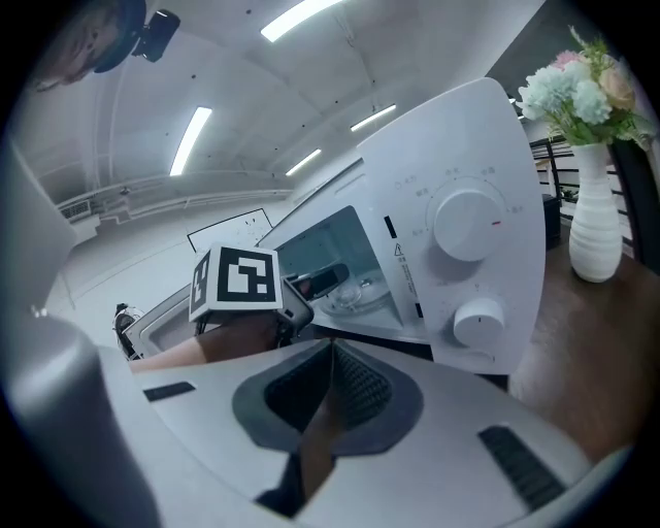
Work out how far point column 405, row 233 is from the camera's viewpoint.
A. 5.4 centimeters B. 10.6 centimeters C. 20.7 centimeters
B
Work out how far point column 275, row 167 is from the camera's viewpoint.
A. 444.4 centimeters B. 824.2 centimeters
A
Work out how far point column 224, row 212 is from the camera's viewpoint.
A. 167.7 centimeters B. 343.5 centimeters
B
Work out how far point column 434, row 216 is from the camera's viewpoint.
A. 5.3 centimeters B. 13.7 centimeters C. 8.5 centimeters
C
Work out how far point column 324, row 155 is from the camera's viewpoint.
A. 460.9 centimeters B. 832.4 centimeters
A
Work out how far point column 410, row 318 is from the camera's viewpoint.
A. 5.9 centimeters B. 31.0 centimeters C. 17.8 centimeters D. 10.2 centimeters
C
